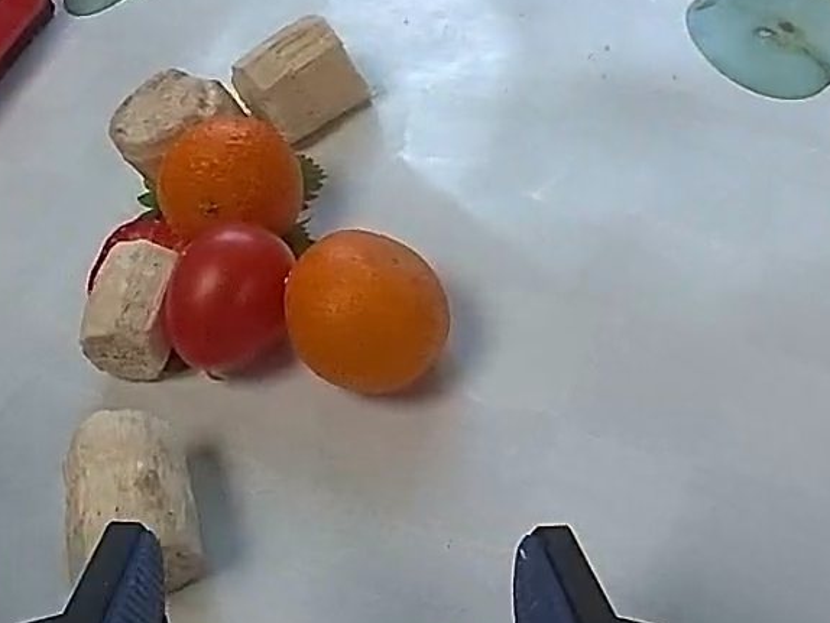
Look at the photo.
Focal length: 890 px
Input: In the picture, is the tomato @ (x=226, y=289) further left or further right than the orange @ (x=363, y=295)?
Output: Left
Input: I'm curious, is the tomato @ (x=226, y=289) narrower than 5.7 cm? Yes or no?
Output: Yes
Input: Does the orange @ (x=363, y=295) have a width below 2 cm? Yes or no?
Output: No
